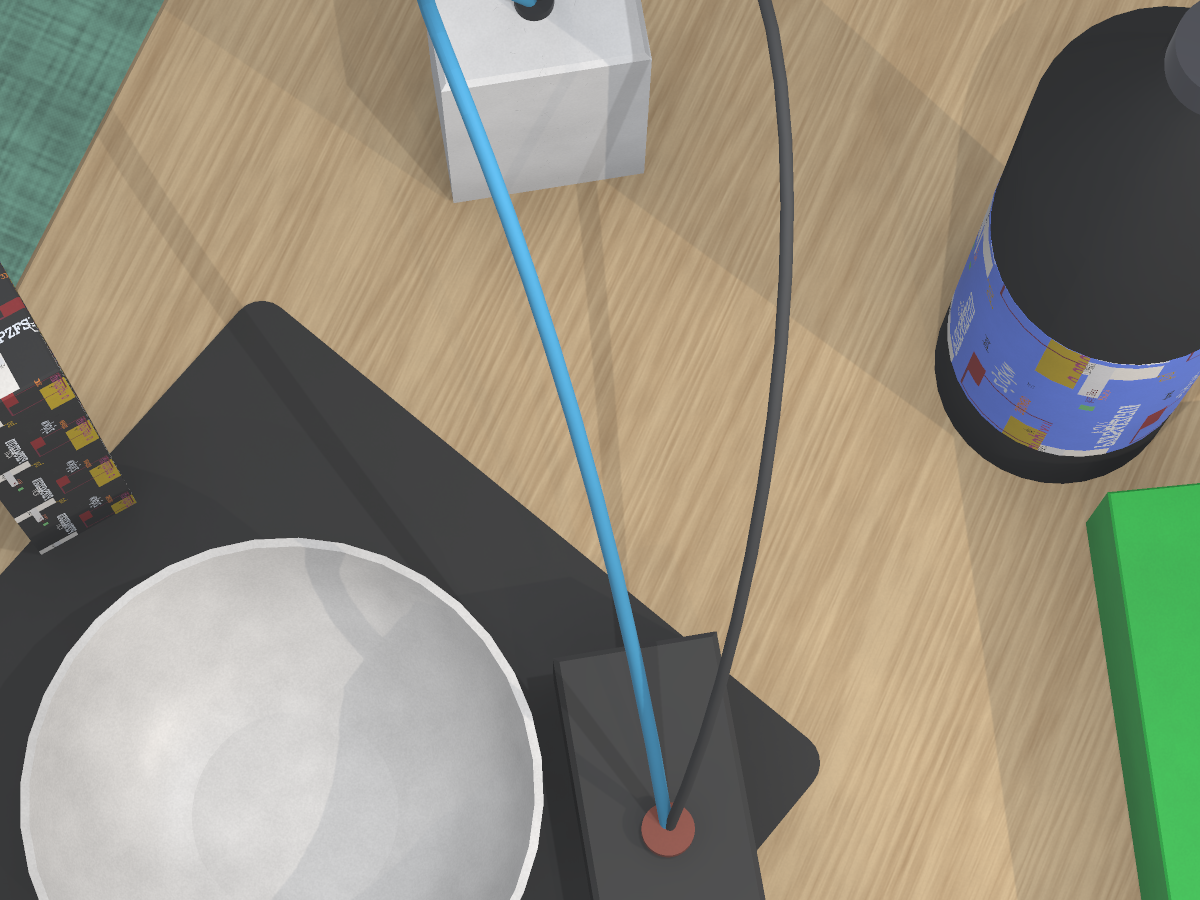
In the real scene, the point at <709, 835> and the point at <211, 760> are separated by 7.1 in, point to point.
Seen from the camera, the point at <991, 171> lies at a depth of 45.2 in.
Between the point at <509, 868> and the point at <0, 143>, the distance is 35.7 in.
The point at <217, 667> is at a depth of 42.7 in.
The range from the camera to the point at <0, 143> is 71.8 in.
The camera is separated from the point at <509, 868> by 40.9 in.
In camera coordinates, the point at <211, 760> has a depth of 42.8 in.
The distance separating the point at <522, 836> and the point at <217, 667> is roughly 5.1 in.
